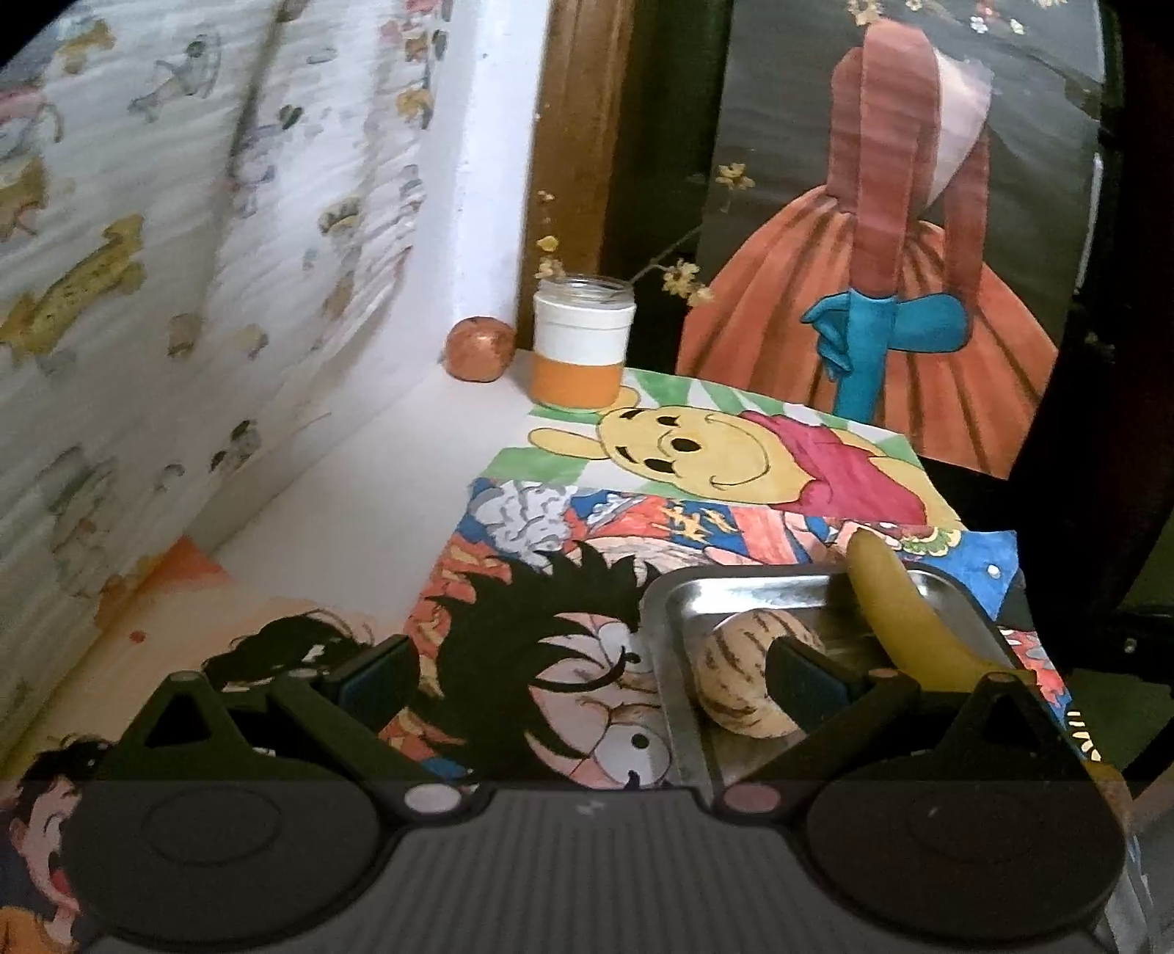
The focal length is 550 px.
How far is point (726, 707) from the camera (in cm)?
18.6
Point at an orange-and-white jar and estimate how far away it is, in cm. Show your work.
Pixel: (585, 316)
Opposite edges: (534, 340), (627, 345)
Apparent size = √((627 − 534)² + (345 − 340)²) = 93 px
Actual size ≈ 7.6 cm
Distance = focal length × actual size ÷ apparent size = 550 × 7.6 ÷ 93 = 44.9 cm
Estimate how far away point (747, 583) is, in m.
0.27
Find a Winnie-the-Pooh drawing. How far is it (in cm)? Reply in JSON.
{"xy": [780, 461], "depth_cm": 42.5}
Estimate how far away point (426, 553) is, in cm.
27.8
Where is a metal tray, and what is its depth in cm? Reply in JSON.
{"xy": [682, 607], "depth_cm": 25.9}
